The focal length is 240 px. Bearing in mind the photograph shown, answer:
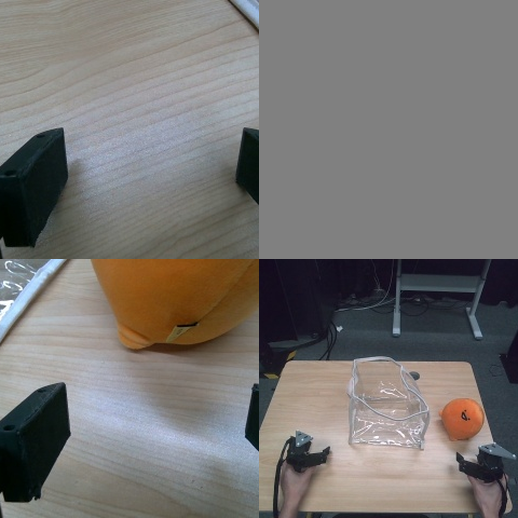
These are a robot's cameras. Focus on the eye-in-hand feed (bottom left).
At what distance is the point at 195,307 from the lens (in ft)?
0.34

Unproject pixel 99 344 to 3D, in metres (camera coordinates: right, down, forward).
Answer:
(-0.021, -0.032, 0.171)

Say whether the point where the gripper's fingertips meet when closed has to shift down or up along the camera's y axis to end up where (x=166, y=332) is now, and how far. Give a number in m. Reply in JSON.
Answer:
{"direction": "up", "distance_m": 0.037}

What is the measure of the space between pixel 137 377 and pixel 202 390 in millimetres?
41

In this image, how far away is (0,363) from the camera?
0.17 meters

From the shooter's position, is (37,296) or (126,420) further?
(37,296)

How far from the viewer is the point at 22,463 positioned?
0.07 m

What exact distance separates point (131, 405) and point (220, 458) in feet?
0.19

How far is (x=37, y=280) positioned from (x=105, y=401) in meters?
0.14

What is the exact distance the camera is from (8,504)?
11.9 centimetres

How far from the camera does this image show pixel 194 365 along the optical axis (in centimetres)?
15.2

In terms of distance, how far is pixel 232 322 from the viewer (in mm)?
119

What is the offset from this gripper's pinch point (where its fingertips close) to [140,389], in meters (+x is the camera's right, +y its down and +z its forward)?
(-0.006, -0.006, 0.035)

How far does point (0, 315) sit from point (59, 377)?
0.09m

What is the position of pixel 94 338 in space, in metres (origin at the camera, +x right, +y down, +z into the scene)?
(-0.026, -0.037, 0.175)

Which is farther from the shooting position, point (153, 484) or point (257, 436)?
point (153, 484)

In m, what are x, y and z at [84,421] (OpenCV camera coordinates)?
(-0.026, 0.019, 0.139)

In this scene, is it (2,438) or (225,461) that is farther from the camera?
(225,461)

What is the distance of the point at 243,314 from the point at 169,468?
0.09 m

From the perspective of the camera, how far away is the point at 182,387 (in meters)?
0.14

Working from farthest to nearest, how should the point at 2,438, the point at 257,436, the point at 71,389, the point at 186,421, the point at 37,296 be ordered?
the point at 37,296 > the point at 71,389 > the point at 186,421 > the point at 257,436 > the point at 2,438

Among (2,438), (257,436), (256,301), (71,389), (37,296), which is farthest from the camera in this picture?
(37,296)

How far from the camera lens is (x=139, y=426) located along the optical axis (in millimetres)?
134

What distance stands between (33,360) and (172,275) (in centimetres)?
11.5

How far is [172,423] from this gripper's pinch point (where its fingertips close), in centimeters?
2.7

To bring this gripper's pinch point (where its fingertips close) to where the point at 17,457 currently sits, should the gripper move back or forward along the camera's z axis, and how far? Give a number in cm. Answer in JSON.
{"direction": "back", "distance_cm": 4.8}

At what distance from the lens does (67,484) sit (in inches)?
4.77
